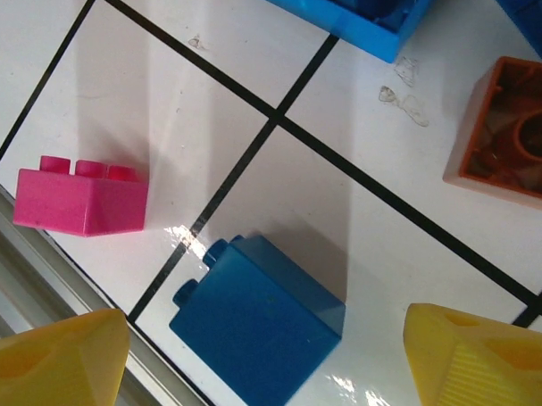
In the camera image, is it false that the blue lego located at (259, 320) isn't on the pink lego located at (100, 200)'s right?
yes

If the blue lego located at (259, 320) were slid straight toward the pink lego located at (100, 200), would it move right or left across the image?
left

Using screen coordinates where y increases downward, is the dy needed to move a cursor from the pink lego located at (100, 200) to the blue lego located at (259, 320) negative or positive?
positive

